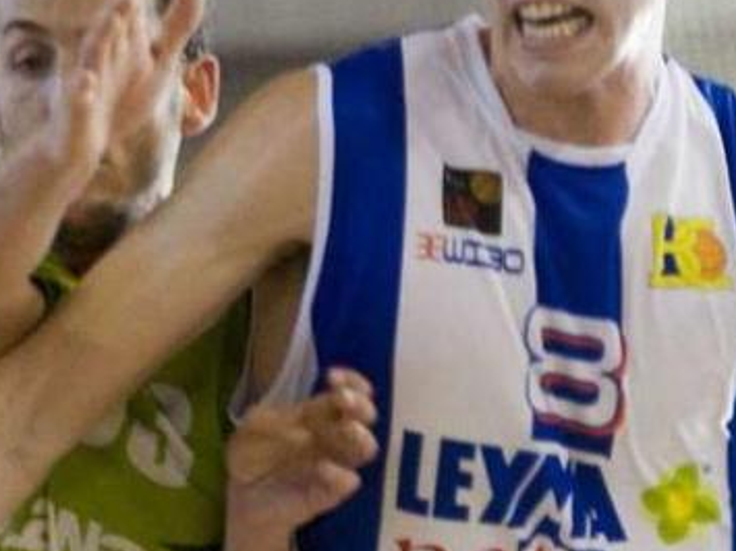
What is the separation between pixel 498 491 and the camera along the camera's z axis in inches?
260

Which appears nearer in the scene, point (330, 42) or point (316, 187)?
point (316, 187)

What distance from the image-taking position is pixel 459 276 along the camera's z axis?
664 cm

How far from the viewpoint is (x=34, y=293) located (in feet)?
21.4

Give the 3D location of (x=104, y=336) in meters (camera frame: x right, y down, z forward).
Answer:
(-0.27, 0.06, 6.46)

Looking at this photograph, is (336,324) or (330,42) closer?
(336,324)

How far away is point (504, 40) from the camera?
6617mm

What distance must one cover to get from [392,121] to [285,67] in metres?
10.9

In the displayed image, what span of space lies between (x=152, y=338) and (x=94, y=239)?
19.6 inches

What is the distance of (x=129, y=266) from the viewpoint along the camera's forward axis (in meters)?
6.47

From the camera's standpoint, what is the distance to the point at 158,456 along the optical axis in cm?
689

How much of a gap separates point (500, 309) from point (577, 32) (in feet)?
1.05

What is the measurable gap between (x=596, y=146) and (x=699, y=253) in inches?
6.4

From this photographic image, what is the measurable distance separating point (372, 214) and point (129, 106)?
1.13 ft

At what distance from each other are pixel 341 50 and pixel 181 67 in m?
10.3

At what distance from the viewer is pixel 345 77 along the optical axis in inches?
267

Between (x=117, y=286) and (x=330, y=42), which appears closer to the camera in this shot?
(x=117, y=286)

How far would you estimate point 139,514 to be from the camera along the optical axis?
6.86 metres

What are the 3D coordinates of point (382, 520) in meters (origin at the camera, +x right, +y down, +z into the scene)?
(0.02, 0.26, 6.64)

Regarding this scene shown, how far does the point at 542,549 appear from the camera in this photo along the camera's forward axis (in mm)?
6612

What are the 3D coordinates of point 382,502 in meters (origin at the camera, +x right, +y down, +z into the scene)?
(0.02, 0.24, 6.64)
